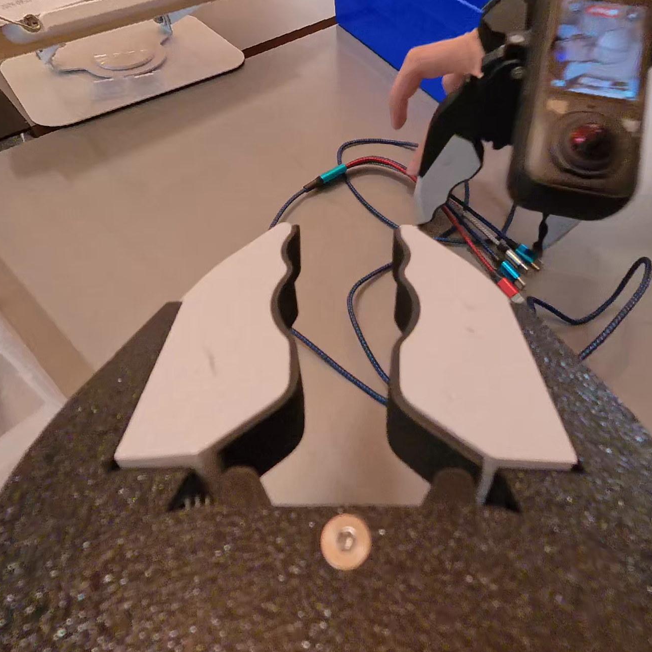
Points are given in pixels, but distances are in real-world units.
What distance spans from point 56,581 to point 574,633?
59 mm

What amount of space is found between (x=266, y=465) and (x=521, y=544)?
43 millimetres

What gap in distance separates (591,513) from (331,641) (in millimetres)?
38

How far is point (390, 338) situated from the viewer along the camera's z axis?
0.866 feet

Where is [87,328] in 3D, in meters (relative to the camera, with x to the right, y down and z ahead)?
(-0.150, -0.001, 0.272)

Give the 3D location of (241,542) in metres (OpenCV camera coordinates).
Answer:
(-0.010, 0.025, 0.054)

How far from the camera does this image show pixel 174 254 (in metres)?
0.300

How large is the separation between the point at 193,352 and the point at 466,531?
0.056 m

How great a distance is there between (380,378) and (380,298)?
0.058 meters

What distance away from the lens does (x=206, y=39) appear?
1.479 feet

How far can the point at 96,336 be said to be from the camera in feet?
0.881

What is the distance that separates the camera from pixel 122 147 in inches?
14.16

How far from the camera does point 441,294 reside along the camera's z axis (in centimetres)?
9.4

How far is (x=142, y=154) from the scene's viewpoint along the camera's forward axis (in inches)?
13.97

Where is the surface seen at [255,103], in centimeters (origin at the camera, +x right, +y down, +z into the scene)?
(-7.2, -23.1, 39.2)

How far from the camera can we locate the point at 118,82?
40.2 cm

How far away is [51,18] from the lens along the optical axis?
26.7 cm
